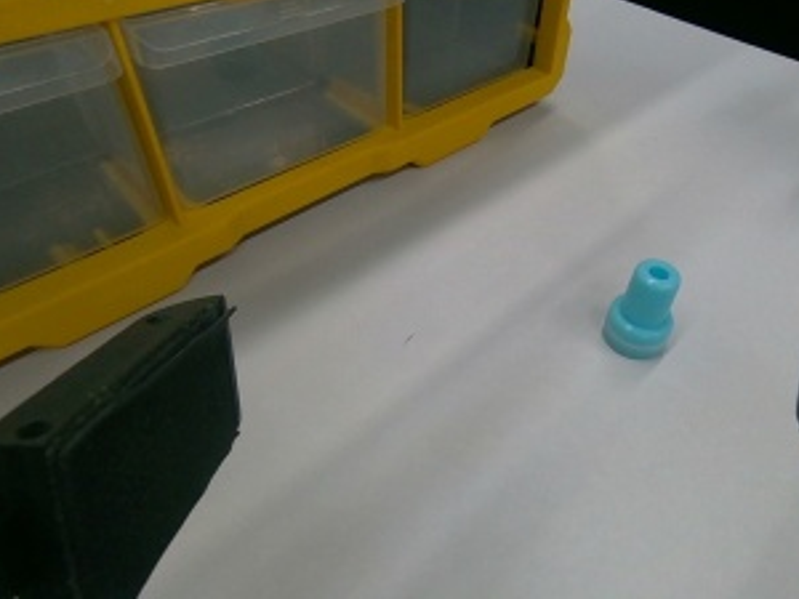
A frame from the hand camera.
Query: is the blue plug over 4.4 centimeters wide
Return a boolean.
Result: False
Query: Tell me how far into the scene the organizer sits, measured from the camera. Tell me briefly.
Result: Approximately 24.3 centimeters.
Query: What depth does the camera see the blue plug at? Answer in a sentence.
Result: I'd say 22.2 centimeters.
